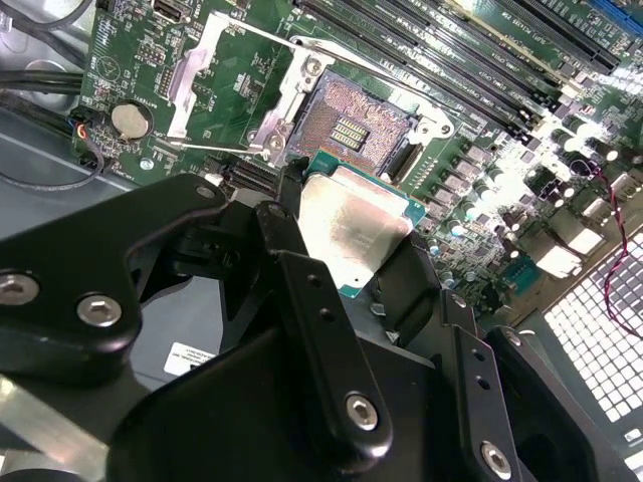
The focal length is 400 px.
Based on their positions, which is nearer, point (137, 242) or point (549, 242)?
point (137, 242)

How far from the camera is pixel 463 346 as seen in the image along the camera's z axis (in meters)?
0.098

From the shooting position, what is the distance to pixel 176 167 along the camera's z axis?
243mm

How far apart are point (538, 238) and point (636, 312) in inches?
2.63

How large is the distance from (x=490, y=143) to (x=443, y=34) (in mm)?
69

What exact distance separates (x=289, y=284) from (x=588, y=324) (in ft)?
0.713

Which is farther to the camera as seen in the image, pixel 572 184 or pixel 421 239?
pixel 572 184

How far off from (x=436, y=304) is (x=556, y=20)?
6.47 inches

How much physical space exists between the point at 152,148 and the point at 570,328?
0.891 feet

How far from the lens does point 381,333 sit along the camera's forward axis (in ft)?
0.871

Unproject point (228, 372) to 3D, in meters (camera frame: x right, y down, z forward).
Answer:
(-0.016, 0.023, 0.069)

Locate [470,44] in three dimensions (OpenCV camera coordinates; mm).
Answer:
(77, -99, 201)

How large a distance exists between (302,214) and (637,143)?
21.4 cm

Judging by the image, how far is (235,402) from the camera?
0.065 meters

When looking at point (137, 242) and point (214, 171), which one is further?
point (214, 171)

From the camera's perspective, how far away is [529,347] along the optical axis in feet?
0.378

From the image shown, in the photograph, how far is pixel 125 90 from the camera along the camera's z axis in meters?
0.218

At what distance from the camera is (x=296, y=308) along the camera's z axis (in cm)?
8.0

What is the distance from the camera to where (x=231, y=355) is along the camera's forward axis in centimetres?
7.3

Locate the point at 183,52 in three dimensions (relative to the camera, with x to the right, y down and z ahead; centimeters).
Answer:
(-7.1, -9.7, 20.7)

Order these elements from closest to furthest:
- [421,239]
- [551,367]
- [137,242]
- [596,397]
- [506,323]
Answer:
1. [137,242]
2. [421,239]
3. [596,397]
4. [551,367]
5. [506,323]

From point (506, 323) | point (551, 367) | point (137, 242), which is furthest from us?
point (506, 323)

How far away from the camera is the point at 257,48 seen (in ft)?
0.673
